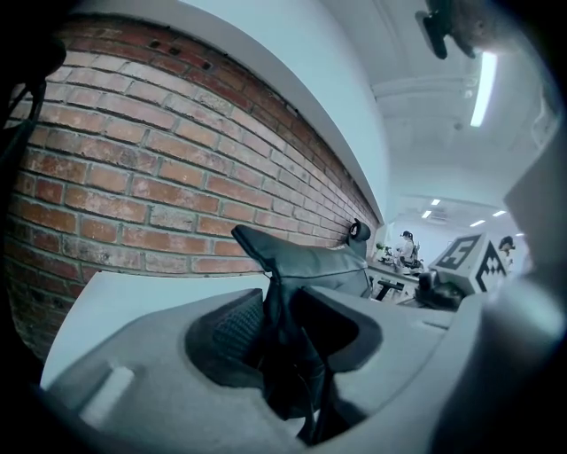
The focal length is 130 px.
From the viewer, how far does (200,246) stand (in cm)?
33.7

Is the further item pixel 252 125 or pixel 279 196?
pixel 279 196

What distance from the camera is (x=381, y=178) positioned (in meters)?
1.252

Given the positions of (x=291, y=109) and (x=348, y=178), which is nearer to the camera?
(x=291, y=109)

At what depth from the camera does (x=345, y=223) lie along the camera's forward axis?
1016mm

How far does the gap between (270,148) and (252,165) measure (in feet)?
0.335

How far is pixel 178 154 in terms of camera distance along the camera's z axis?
254 millimetres

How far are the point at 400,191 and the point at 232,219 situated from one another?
3243 millimetres

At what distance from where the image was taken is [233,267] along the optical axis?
0.421m

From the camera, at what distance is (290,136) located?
478 millimetres

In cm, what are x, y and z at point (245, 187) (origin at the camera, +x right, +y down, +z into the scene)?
(-11.9, -11.4, 39.9)

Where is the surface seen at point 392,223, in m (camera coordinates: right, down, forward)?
(2.324, -0.008, 2.403)

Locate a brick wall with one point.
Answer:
[159,177]

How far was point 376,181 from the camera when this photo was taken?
1055 mm

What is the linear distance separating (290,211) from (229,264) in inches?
12.26

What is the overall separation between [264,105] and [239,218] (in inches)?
15.81

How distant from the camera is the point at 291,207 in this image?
552mm

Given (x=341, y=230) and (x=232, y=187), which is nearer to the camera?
(x=232, y=187)
